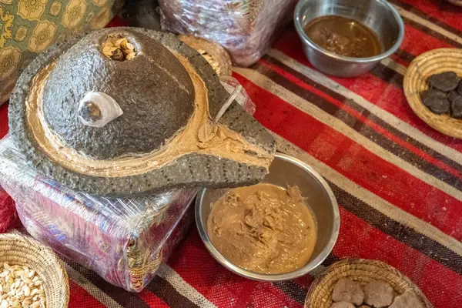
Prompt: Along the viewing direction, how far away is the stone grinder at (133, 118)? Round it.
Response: 1.0 meters

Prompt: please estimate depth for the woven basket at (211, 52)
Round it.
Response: 1.4 meters

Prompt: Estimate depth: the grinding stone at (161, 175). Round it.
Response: 1.0 meters

